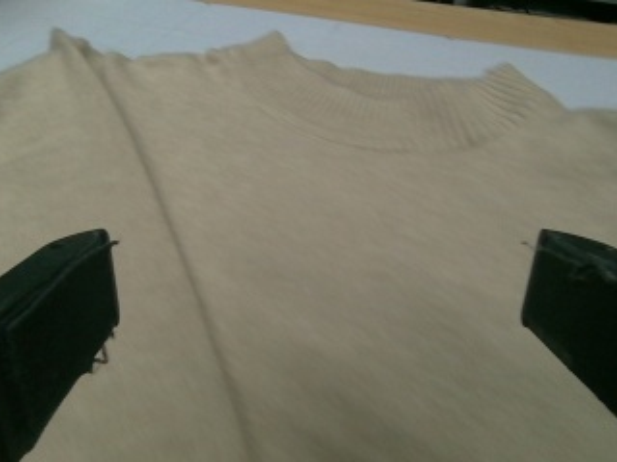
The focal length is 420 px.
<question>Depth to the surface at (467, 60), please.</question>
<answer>around 27.2 centimeters</answer>
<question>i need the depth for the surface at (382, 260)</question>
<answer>around 17.7 centimeters</answer>
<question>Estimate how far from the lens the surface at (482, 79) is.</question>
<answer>around 24.0 centimeters</answer>
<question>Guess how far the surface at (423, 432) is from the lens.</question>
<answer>around 13.5 centimeters</answer>
